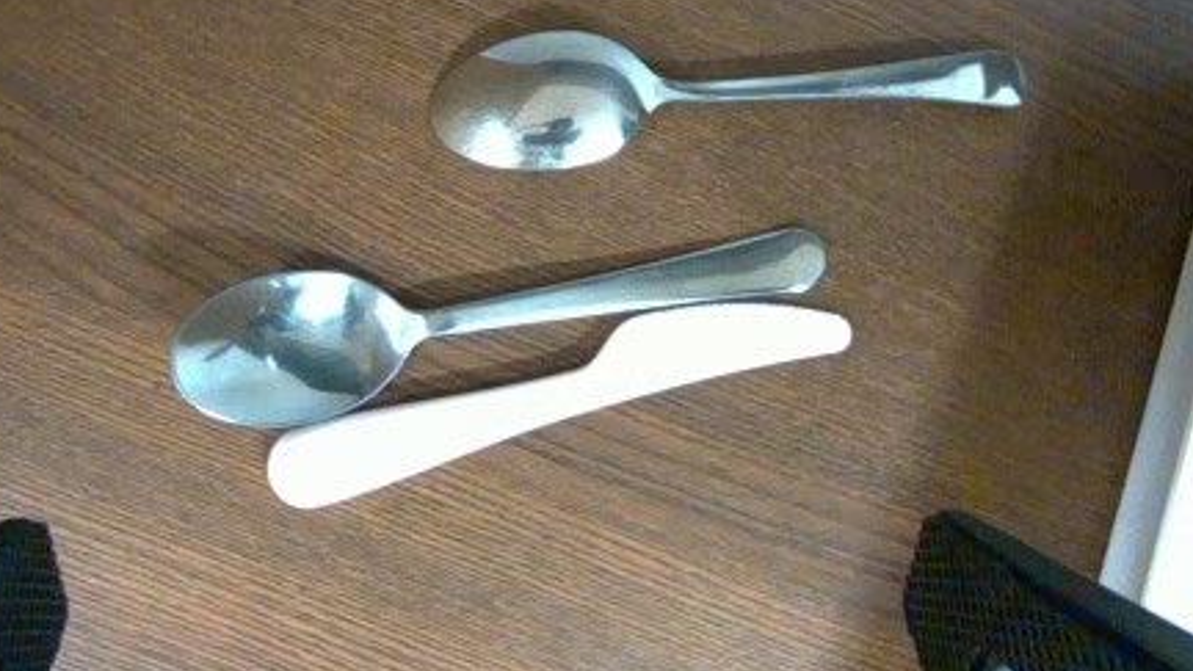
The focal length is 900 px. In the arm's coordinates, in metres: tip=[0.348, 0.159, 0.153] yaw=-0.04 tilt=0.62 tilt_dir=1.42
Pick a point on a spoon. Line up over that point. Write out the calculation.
Spoon: pixel (296, 343)
Spot straight below the gripper: (443, 459)
Error right in the picture ≈ -0.040 m
Error up in the picture ≈ 0.031 m
Picture right, in the arm's axes = (cos(yaw), sin(yaw)) = (cos(-0.04), sin(-0.04)) = (0.999, -0.040)
Picture up, in the arm's axes = (-sin(yaw), cos(yaw)) = (0.040, 0.999)
Move = error right × picture right + error up × picture up = -0.040 × (0.999, -0.040) + 0.031 × (0.040, 0.999) = (-0.039, 0.033) m
New position = tip + move = (0.348, 0.159) + (-0.039, 0.033) = (0.309, 0.192) m
Distance to move = √((-0.039)² + 0.033²) = 0.051 m
Lined up before the move (within 0.02 m)? 0.051 ≥ 0.02, so no
